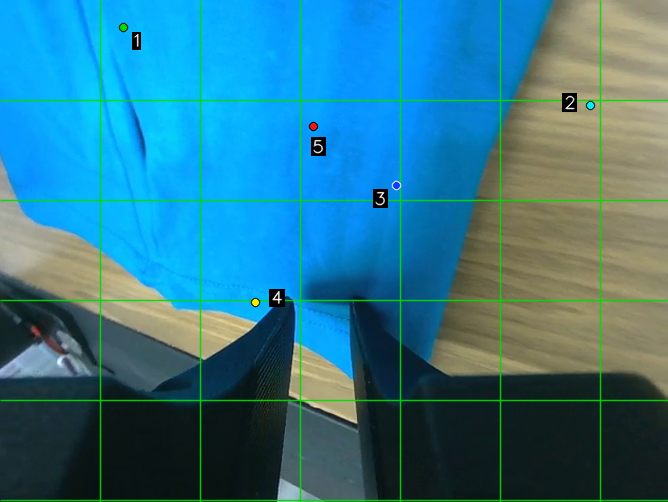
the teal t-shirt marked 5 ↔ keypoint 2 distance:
65 millimeters.
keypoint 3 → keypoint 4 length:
93 millimeters.
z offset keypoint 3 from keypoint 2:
29 millimeters.
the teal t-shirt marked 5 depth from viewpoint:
111 millimeters.
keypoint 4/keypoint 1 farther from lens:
Keypoint 4.
